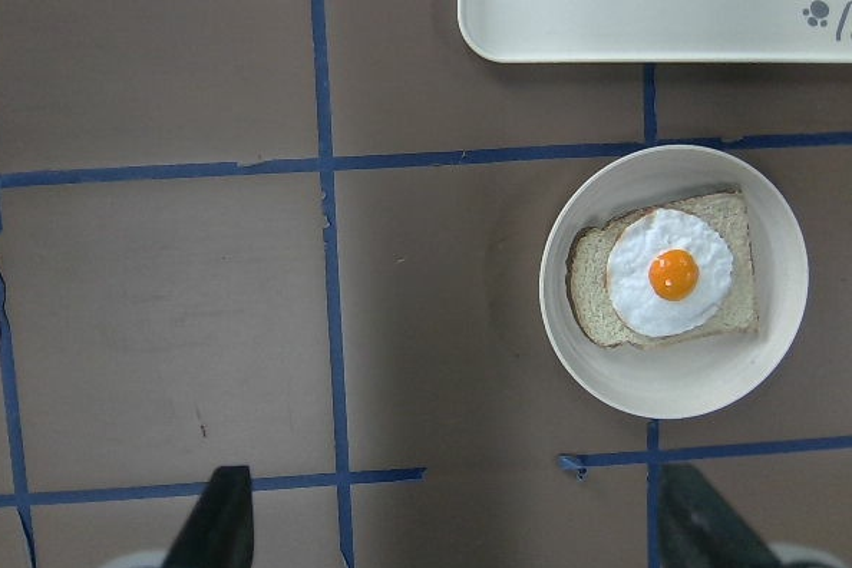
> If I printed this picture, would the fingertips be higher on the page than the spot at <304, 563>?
Yes.
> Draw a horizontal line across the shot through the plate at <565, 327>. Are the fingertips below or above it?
Below.
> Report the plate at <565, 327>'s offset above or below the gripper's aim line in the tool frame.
Down 1.6 inches.
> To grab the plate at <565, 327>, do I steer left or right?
Right.
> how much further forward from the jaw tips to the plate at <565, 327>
12.8 inches.
